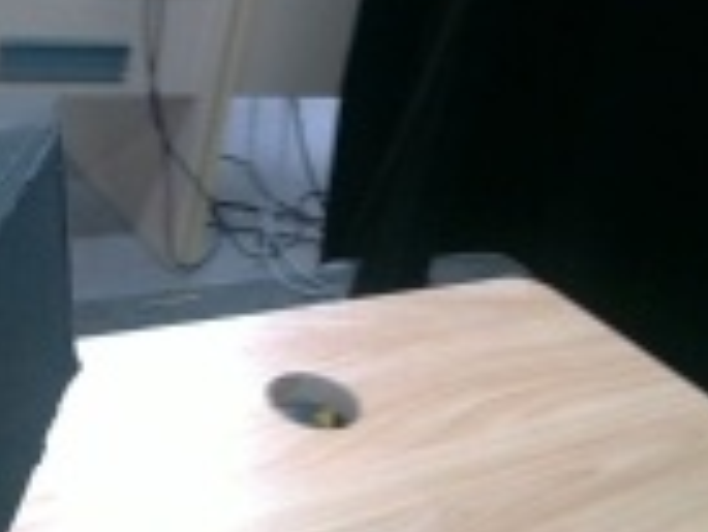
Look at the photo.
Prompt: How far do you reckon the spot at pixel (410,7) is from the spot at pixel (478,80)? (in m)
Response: 0.15 meters.

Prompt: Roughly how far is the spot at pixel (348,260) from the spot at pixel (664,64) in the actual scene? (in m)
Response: 0.59 meters.

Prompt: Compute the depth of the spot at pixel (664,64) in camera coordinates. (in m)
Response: 1.55 meters.

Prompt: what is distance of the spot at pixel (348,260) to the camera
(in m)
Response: 1.83 meters.

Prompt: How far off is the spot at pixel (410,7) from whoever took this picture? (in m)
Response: 1.63 meters.

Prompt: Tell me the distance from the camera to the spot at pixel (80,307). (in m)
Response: 1.75 meters.

